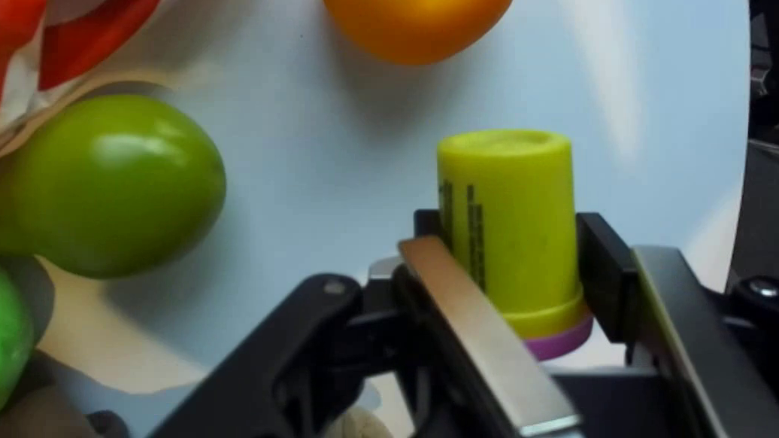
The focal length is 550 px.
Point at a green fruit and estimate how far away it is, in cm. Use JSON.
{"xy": [101, 199], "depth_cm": 18.0}
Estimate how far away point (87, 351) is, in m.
0.248
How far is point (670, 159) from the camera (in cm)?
28.5
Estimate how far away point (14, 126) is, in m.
0.177
